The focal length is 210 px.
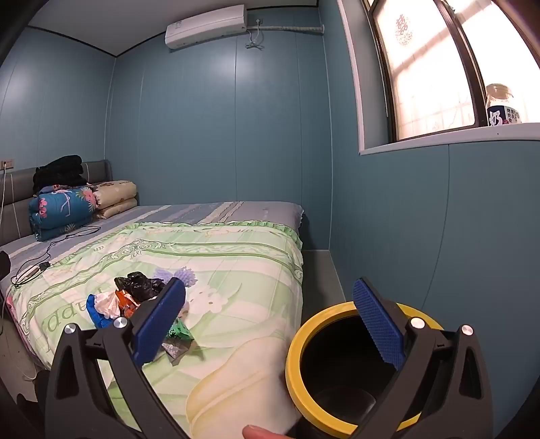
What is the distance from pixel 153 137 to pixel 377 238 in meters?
2.254

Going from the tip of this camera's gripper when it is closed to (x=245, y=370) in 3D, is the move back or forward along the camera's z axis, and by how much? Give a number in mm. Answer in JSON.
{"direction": "forward", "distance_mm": 119}

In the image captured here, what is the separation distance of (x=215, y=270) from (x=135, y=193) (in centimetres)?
200.5

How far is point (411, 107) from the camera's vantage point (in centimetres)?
63.3

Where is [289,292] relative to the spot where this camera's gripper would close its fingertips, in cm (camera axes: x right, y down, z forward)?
(4.8, 14.8, 36.9)

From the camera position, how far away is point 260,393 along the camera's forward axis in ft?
0.700

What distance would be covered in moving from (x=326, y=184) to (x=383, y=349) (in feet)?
5.924

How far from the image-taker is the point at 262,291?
45.0 cm

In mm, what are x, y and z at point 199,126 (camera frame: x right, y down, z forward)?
(-681, -901, 1797)

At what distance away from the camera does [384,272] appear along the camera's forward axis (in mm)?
647

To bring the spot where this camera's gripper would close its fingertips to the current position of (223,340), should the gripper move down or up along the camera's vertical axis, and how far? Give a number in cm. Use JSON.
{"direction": "down", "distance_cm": 16.5}

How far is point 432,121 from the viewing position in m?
0.514

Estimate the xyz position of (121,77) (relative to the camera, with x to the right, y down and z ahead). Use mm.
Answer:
(-1979, -1893, 1724)

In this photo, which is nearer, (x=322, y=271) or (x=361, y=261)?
(x=361, y=261)

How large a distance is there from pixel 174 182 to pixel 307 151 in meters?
1.352

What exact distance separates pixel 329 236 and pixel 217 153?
1.308 metres

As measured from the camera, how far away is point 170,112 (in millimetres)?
1790

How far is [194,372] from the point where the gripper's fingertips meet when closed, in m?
0.241

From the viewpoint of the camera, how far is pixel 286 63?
1.548m

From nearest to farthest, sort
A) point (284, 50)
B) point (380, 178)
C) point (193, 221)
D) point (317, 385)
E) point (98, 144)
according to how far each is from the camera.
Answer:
point (317, 385)
point (380, 178)
point (193, 221)
point (284, 50)
point (98, 144)

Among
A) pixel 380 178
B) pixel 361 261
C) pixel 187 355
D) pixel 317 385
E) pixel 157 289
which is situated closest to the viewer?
pixel 187 355

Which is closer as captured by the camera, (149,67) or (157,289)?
(157,289)

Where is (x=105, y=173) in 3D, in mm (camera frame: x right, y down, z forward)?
(-2084, -586, 1983)

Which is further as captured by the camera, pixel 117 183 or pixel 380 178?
pixel 117 183

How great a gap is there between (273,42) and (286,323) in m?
2.255

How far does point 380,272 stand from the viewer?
2.236 ft

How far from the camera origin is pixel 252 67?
1594mm
